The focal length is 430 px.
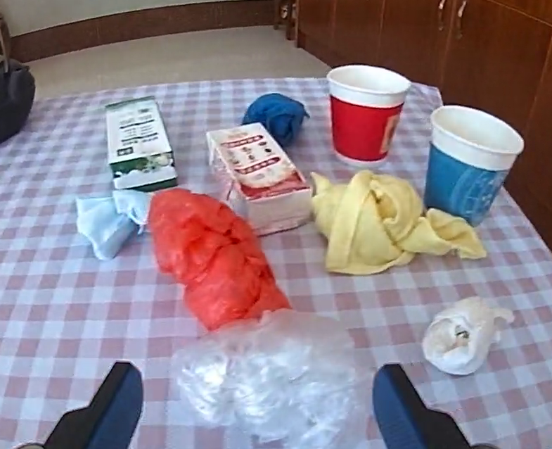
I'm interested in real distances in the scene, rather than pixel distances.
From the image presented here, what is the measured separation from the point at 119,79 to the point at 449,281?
1.91m

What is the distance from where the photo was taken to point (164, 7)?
7.625 ft

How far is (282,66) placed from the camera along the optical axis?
1952 millimetres

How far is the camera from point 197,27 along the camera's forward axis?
2.48m

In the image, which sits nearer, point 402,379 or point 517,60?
point 402,379

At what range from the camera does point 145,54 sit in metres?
2.13

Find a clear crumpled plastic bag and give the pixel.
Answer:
(273,386)

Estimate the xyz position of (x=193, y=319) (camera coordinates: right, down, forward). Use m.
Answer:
(-0.050, 0.057, 0.252)

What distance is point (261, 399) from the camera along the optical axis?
17.3cm

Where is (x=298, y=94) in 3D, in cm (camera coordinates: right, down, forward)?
(2.9, -16.3, 52.3)

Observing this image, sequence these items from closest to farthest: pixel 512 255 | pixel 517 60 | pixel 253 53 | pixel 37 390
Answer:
pixel 37 390, pixel 512 255, pixel 517 60, pixel 253 53

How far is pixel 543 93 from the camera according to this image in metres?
0.91

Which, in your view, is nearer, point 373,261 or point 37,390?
point 37,390

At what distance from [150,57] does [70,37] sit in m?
0.63

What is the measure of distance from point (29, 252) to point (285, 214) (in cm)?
20.0

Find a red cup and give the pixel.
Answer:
[368,122]

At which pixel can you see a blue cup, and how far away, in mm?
(473, 172), 279 mm

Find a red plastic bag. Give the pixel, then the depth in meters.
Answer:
(216, 260), 0.224 meters

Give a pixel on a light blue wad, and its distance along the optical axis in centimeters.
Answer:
(111, 221), 28.6 centimeters

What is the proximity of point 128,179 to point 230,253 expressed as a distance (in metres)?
0.15

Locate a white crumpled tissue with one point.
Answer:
[463,337]

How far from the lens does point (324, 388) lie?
17.2 cm

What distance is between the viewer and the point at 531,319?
0.833 ft
